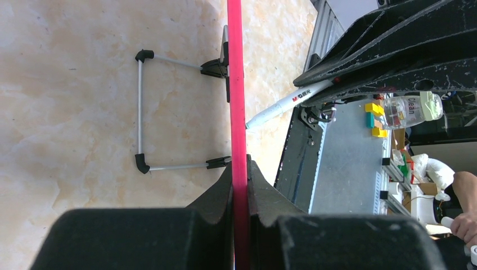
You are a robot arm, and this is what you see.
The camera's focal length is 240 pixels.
Operator: left or right to line up w/ the white marker at 305,92?
Robot: Right.
Operator: In this image, how far are the gripper's fingertips from the pink strip? (Unit: mm) No need to be exact.
Robot: 50 mm.
Operator: Range to the white marker at 305,92? (Unit: mm) No need to be exact.
Robot: 181 mm.
